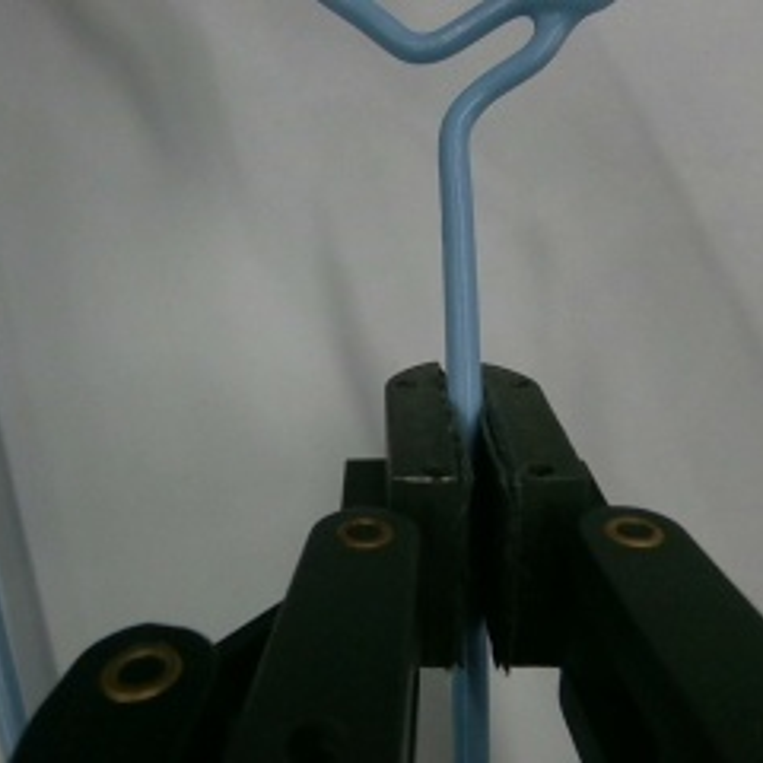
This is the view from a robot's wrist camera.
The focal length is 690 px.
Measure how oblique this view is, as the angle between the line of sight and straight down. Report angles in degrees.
22
